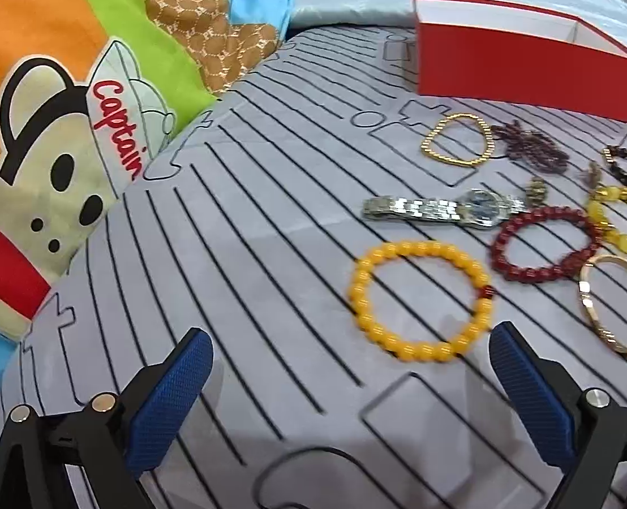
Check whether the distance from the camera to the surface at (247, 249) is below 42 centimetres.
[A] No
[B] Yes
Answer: B
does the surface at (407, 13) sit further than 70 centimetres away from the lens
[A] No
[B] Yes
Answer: A
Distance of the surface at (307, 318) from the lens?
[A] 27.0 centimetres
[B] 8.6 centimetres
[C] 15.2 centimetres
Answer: C
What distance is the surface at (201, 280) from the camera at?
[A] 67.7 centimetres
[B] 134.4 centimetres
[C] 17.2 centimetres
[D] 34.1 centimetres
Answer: C
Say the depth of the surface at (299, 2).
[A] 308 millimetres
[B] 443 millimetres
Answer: B
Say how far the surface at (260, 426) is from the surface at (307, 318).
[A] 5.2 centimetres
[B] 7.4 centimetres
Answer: A
